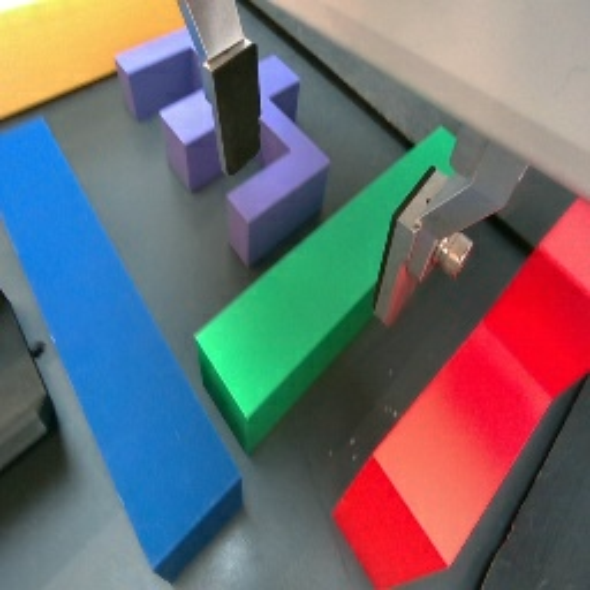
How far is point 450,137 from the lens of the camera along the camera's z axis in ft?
0.794

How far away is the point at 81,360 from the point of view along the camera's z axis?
5.78 inches

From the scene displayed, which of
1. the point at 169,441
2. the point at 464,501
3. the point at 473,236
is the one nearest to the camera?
the point at 464,501

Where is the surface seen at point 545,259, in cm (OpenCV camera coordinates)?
(8.0, -0.8, 11.1)

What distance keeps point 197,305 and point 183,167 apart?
7.7 centimetres

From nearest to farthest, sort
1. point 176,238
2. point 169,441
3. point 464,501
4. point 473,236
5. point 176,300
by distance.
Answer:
point 464,501
point 169,441
point 176,300
point 176,238
point 473,236

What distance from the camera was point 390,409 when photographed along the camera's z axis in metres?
0.191

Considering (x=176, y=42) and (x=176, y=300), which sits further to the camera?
(x=176, y=42)

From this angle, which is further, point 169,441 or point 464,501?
point 169,441

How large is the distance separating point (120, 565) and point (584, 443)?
0.223m

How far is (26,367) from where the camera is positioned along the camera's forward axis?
175mm

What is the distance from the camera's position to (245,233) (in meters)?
0.206

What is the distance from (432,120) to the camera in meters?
0.276

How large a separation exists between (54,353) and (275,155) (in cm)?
15.9

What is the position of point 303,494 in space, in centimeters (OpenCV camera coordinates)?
(0.7, 7.0, 16.8)

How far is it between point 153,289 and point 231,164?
3.05 inches

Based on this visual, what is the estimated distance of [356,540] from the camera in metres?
0.152

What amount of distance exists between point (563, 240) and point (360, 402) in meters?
0.108

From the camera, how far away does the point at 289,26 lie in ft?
1.107

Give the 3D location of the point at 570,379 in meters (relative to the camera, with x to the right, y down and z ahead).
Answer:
(0.094, 0.021, 0.118)

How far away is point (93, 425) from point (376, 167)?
0.230 m

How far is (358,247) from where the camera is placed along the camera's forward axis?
0.189 m

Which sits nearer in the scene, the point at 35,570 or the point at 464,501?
the point at 464,501
